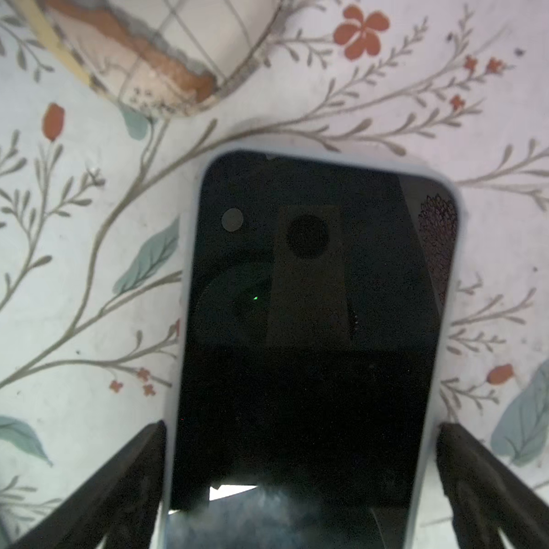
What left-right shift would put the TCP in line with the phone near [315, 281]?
0.1 inches right, more or less.
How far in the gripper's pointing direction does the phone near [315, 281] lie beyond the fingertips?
0.6 inches or so.
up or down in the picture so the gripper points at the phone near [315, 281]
Shift up.
